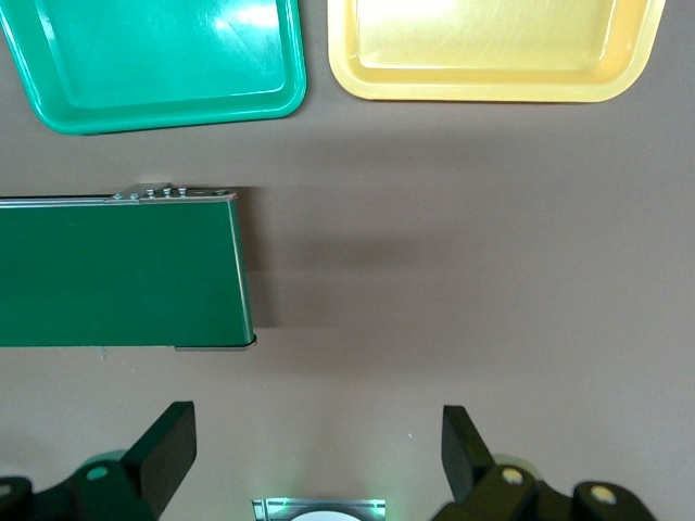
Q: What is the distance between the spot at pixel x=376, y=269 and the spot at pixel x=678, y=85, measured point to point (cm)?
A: 32.6 cm or so.
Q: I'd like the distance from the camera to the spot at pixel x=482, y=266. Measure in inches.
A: Its depth is about 17.9 in.
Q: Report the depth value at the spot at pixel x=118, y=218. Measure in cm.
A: Roughly 37.2 cm.
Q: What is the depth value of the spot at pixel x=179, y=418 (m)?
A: The camera is 0.136 m from the spot at pixel x=179, y=418.
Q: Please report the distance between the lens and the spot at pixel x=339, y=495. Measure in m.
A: Somewhere near 0.612 m.
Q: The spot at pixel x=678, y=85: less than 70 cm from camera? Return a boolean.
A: true
